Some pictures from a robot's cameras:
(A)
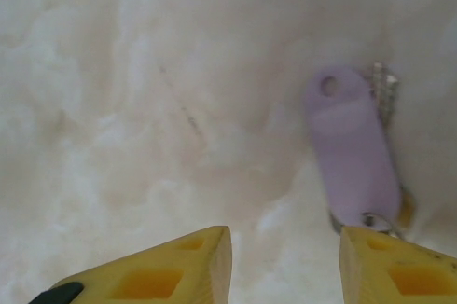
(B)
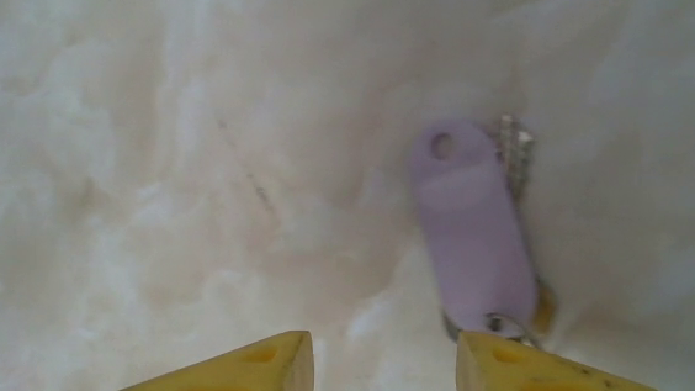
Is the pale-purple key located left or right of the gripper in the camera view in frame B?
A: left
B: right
B
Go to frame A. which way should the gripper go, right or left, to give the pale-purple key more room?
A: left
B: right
A
